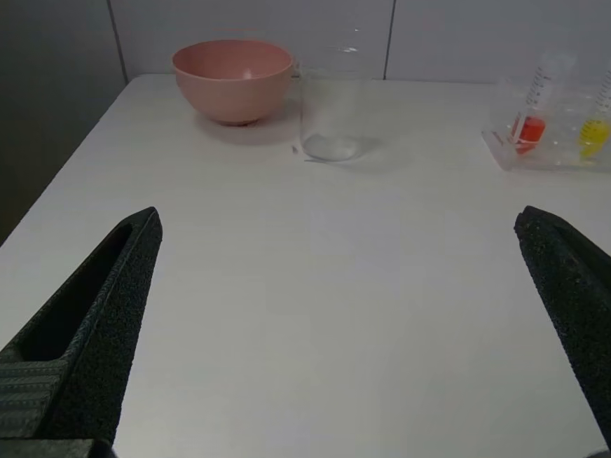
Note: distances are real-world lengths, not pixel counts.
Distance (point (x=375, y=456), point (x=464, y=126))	438 millimetres.
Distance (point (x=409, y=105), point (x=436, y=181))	175 millimetres.
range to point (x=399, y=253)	399 millimetres.
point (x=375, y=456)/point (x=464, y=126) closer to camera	Point (x=375, y=456).
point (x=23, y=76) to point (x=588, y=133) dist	806 millimetres.
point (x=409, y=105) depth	616 millimetres.
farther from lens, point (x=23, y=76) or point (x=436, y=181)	Point (x=23, y=76).
